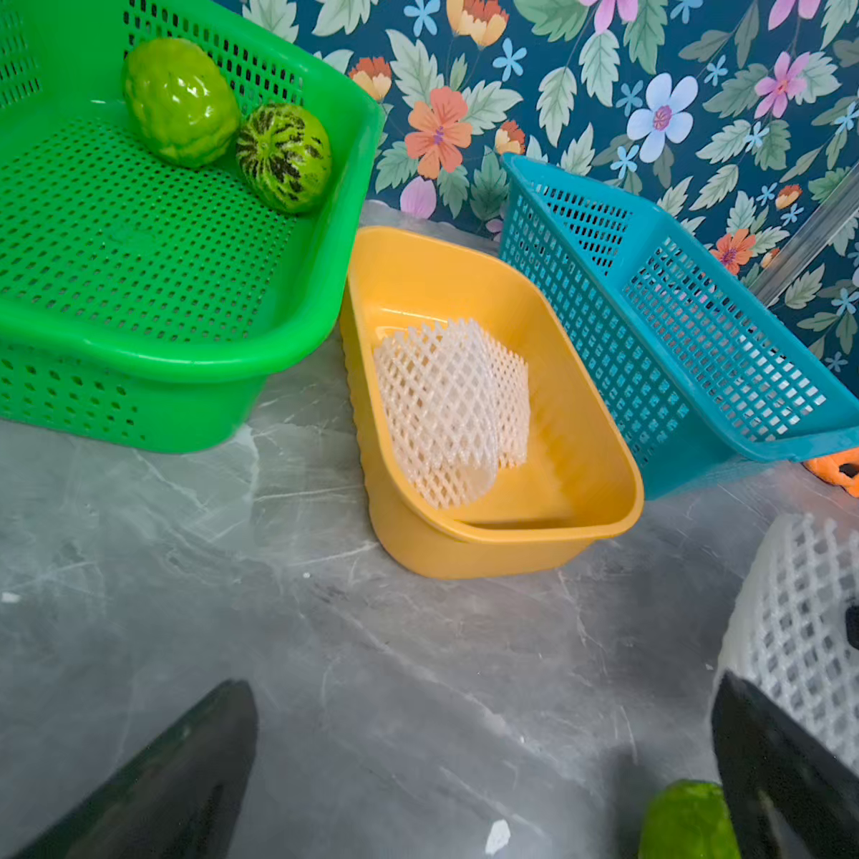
Prompt: The green basket at [66, 284]: still ahead of the fingertips after they advance 10cm in the direction they face?
Response: Yep.

Prompt: In a straight line, how far is the blue basket at [691, 421] from the fingertips (cm)? A rough figure will do. Number only.
Response: 26

Prompt: Lining up with the green basket at [66, 284] — what's the left/right and up/down move for the gripper (cm)? A rough figure will do.
Response: left: 25; up: 4

